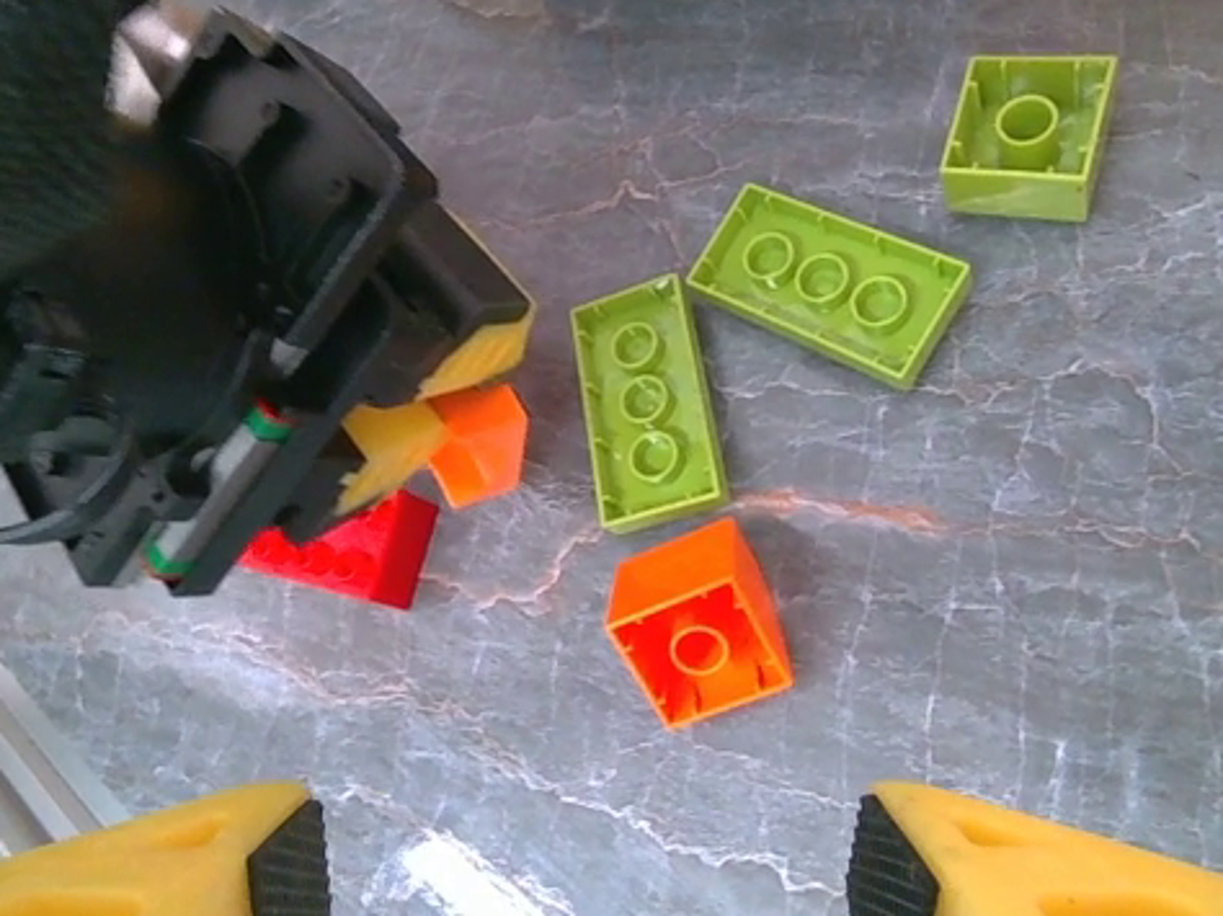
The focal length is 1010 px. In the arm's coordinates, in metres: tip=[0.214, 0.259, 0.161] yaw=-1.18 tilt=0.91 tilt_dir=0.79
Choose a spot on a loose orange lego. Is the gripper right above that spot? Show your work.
Loose orange lego: pixel (700, 623)
Spot straight below the gripper: (888, 832)
Offset right in the image ≈ -0.032 m
Offset up in the image ≈ 0.043 m
Image right, in the arm's axes = (cos(yaw), sin(yaw)) = (cos(-1.18), sin(-1.18)) = (0.381, -0.925)
Image up, in the arm's axes = (-sin(yaw), cos(yaw)) = (0.925, 0.381)
Move = offset right * image right + offset up * image up = -0.032 * (0.381, -0.925) + 0.043 * (0.925, 0.381) = (0.028, 0.046) m
New position = tip + move = (0.214, 0.259) + (0.028, 0.046) = (0.242, 0.305) m
Length of the move = sqrt(0.028^2 + 0.046^2) = 0.054 m
Lined up (within 0.02 m)? 0.054 >= 0.02, so no
